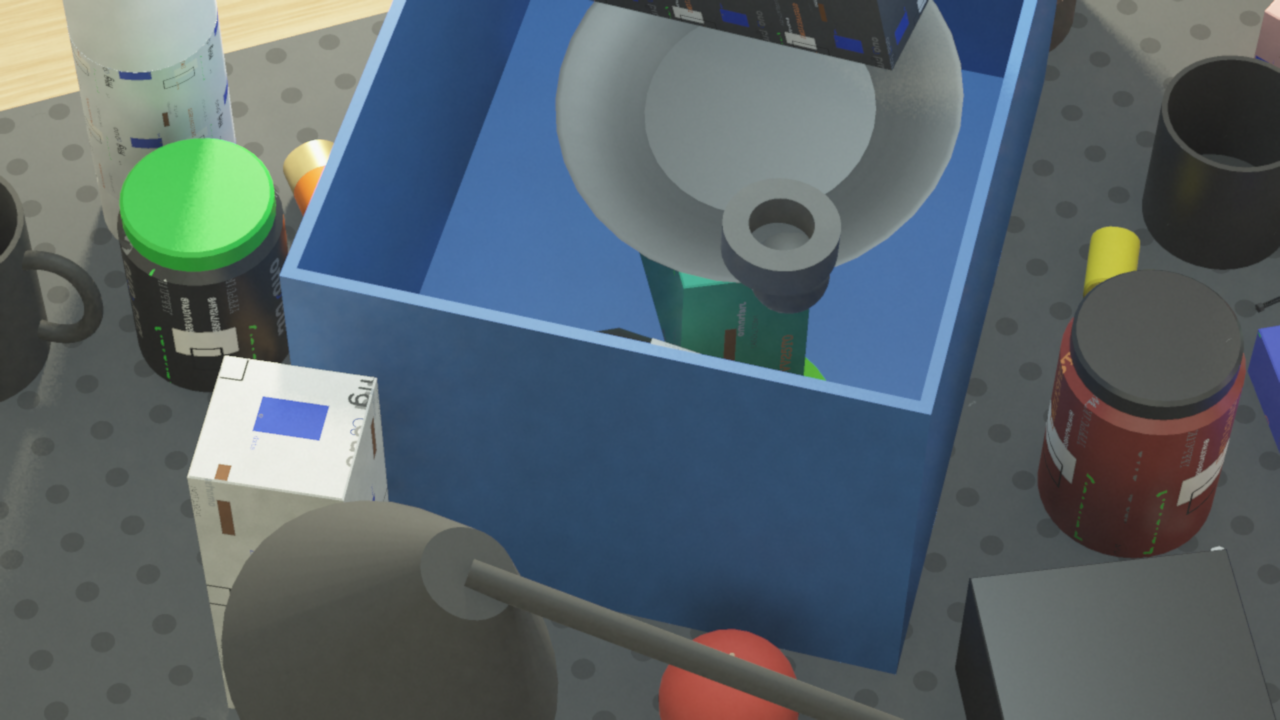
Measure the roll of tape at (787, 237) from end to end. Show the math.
Real size: about 5.6 cm
Opposite edges: (722, 229), (838, 244)
Size in the image = sqrt((838 - 722)^2 + (244 - 229)^2) = 117 px
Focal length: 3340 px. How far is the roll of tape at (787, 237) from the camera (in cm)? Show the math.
Depth = focal length * real size / size in the image = 3340 * 5.6 / 117 = 159.9 cm
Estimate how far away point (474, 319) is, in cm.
149.6
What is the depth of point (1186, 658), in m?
1.551
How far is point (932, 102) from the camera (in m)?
1.682
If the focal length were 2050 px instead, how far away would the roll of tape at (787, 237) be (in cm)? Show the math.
Depth = focal length * real size / size in the image = 2050 * 5.6 / 117 = 98.1 cm
